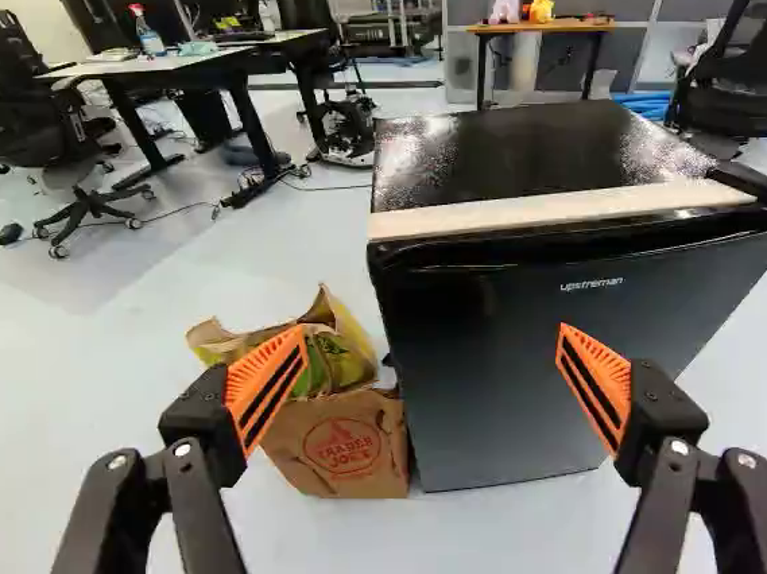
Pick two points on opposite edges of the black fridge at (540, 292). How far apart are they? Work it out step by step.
Real size ≈ 44.2 cm
Edges: (381, 308), (764, 271)
Size in pixels = √((764 − 381)² + (308 − 271)²) = 385 px
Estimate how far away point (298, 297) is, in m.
1.331
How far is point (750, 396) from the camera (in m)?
0.907
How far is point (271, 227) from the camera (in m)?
1.746
